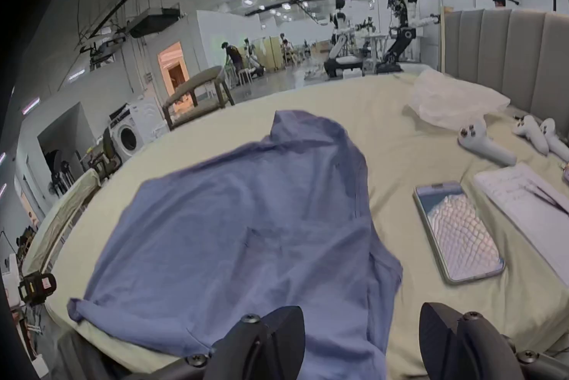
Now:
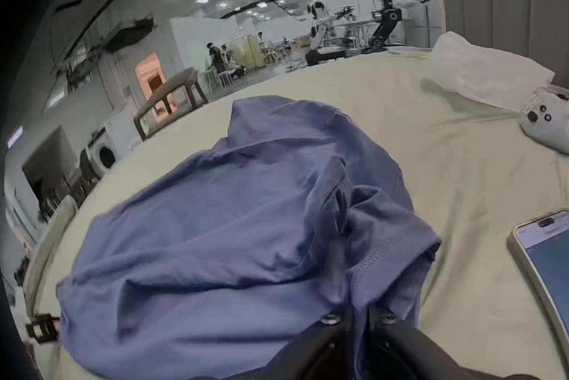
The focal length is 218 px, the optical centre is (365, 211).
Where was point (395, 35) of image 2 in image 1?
[410, 51]
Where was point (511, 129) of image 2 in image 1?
[450, 142]
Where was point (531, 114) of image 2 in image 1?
[463, 131]
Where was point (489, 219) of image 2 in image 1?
[405, 183]
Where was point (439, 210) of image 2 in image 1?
[381, 178]
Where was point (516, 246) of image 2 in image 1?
[415, 196]
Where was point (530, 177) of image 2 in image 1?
[443, 167]
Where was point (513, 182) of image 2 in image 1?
[429, 169]
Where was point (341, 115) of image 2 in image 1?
[343, 129]
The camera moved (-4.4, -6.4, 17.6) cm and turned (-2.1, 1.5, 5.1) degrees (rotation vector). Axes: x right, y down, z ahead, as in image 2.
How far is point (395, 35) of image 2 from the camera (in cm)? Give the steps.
Match in image 1: (410, 51)
Lens distortion: too large to triangulate
Estimated depth ≈ 322.3 cm
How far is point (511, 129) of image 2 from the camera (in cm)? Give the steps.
Match in image 1: (450, 142)
Lens distortion: too large to triangulate
Estimated depth ≈ 22.8 cm
